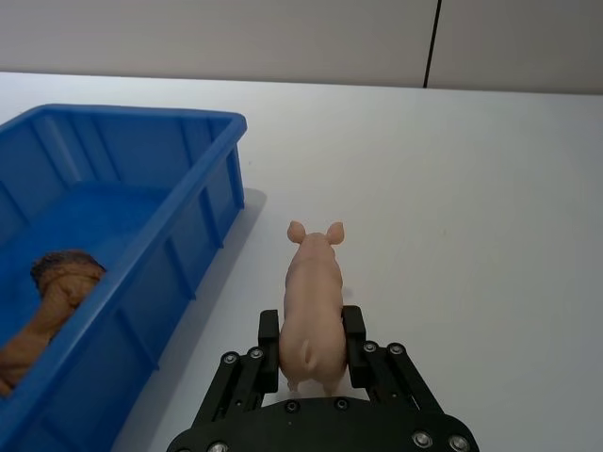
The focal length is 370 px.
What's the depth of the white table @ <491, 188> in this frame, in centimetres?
Around 31.3 cm.
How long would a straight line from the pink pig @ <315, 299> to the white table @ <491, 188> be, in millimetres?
Around 225 mm.
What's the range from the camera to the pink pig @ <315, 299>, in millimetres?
Around 164 mm.
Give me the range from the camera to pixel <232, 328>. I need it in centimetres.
Around 21.6 cm.
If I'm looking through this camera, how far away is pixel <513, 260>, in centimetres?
Around 25.0 cm.
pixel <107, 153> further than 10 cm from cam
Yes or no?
Yes.
